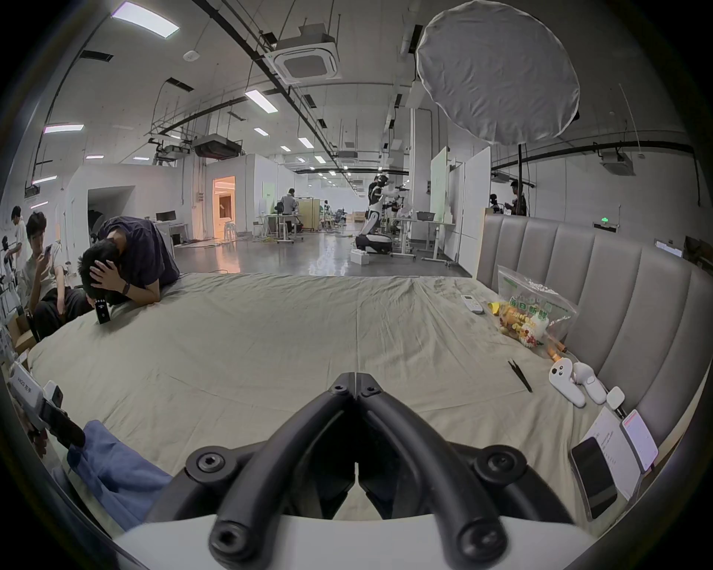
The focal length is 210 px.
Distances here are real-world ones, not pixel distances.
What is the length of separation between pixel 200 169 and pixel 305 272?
6.73 metres

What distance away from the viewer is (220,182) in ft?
19.74

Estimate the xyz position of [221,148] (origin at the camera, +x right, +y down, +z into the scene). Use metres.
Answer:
(-4.388, -4.442, 4.984)

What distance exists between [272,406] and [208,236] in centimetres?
810.2

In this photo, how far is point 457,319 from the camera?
605mm

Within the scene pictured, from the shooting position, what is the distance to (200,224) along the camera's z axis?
5.96m

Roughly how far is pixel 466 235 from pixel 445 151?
1661mm

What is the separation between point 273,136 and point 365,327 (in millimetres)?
8187

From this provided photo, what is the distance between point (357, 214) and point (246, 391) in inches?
267.33

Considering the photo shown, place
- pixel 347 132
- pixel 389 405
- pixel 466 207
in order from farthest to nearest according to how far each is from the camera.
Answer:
pixel 347 132 → pixel 466 207 → pixel 389 405

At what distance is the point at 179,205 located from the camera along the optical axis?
5.31m

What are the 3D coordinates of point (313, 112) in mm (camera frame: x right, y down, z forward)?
(-1508, -5981, 5610)

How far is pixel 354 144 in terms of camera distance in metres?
6.65

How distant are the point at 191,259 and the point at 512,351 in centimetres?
540.0

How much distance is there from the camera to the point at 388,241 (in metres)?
4.03

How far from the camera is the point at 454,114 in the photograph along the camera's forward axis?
2.740 ft

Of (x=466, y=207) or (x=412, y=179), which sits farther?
(x=412, y=179)

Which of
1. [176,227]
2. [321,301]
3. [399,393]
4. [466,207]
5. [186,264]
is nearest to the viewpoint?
[399,393]

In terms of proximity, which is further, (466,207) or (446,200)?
(446,200)

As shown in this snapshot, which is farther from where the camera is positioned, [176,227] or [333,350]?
[176,227]

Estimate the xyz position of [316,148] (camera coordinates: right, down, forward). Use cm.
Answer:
(-146.0, -502.2, 660.7)

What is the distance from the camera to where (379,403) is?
0.240ft

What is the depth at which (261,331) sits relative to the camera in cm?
52.5
